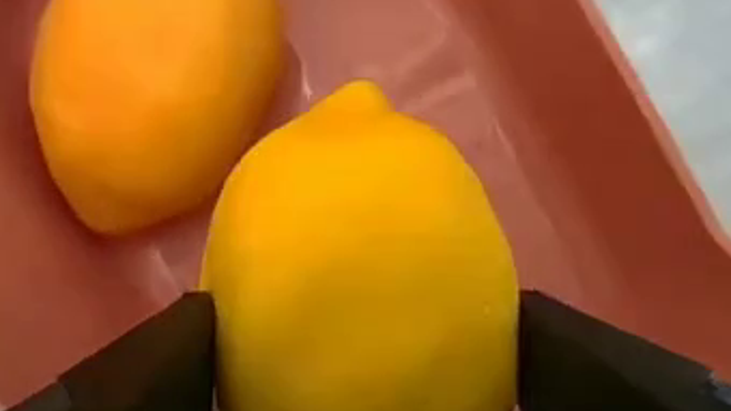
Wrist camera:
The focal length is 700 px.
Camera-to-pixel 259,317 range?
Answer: Approximately 0.092 meters.
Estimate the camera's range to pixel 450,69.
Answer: Approximately 0.202 meters.
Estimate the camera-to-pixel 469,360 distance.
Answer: Approximately 0.094 meters.
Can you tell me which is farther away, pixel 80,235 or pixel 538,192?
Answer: Pixel 538,192.
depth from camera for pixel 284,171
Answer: Approximately 0.098 meters.
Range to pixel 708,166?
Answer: Approximately 0.207 meters.
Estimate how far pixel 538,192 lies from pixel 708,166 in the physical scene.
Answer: Approximately 0.049 meters.
